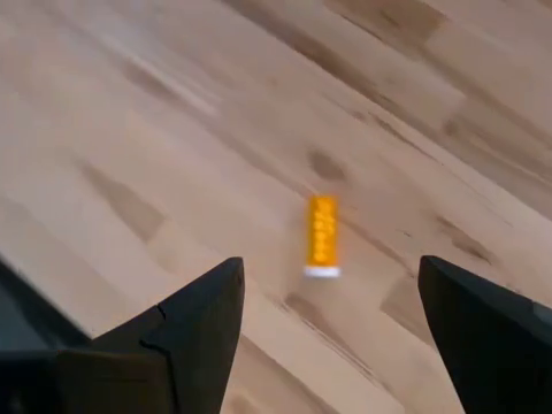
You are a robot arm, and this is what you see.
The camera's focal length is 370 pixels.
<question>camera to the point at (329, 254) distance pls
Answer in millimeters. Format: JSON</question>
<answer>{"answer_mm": 292}</answer>
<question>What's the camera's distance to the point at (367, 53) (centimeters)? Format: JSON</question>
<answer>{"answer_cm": 29.8}</answer>
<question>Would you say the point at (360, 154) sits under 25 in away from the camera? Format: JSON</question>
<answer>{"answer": true}</answer>
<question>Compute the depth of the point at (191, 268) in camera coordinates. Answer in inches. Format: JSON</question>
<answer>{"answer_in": 12.9}</answer>
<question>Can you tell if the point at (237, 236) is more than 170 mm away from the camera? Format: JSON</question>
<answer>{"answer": true}</answer>
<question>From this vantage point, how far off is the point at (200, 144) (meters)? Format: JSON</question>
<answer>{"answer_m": 0.328}</answer>
